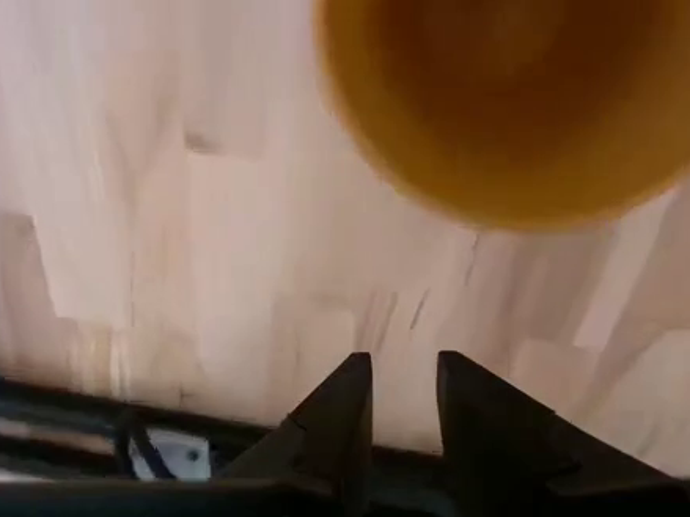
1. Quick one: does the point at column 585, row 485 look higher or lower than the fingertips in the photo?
Lower.
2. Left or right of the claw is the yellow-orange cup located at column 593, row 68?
Right.
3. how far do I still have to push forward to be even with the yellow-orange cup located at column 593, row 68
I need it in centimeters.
Approximately 11.1 cm.
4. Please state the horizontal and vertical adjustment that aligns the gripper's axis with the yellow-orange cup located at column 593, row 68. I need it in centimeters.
Right 7.7 cm; up 6.8 cm.
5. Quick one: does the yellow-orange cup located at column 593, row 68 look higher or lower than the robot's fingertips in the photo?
Higher.
